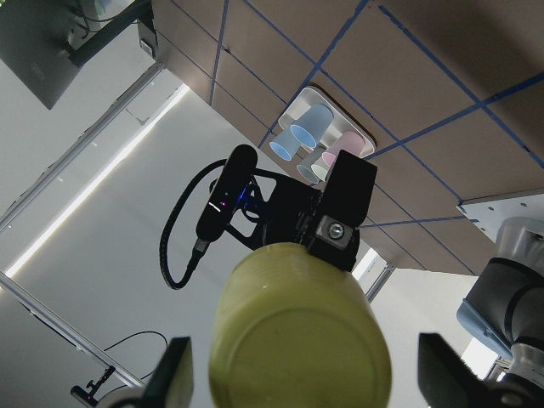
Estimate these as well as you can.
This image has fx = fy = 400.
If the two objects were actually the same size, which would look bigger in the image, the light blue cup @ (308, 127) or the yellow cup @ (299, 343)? The yellow cup.
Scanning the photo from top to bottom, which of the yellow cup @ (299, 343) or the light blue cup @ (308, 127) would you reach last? The yellow cup.
